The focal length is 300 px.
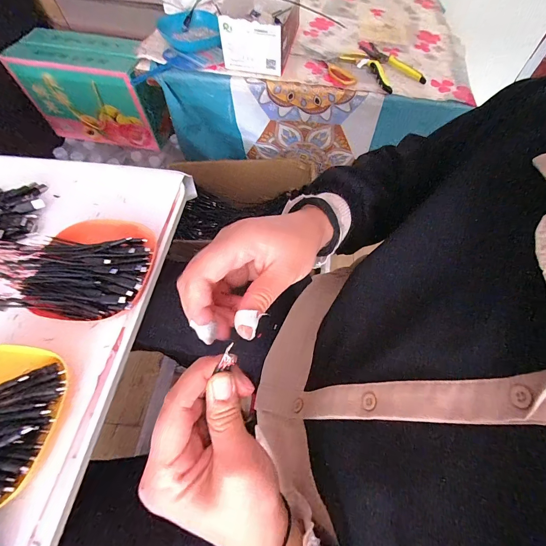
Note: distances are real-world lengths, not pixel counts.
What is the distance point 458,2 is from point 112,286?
115.0cm

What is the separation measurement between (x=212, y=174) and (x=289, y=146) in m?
0.235

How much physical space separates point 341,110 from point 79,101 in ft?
2.288

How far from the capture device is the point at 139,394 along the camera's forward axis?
0.844 m

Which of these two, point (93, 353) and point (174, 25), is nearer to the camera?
point (93, 353)

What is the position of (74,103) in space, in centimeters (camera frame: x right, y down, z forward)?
(-52.4, -46.2, 81.3)

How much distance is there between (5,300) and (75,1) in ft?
2.734

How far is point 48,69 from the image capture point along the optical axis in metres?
0.733

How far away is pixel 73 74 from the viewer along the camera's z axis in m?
0.728

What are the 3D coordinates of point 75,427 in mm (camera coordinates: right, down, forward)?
(-197, 152, 348)

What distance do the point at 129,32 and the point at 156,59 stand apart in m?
0.317

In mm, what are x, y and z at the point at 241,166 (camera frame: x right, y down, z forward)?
(-83, -298, 803)

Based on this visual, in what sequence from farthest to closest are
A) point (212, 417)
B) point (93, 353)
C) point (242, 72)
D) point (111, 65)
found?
1. point (111, 65)
2. point (242, 72)
3. point (93, 353)
4. point (212, 417)

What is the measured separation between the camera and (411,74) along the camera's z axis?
571 millimetres

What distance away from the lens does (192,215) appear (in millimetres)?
719

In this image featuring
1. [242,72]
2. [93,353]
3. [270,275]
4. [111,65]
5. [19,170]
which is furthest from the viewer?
[111,65]

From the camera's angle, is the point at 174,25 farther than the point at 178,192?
Yes

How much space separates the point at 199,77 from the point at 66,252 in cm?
43.2

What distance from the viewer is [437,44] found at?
0.639 metres

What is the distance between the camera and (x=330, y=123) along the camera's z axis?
641mm

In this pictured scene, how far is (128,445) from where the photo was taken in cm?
80.5

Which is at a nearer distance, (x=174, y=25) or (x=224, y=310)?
(x=224, y=310)

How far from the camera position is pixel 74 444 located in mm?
344
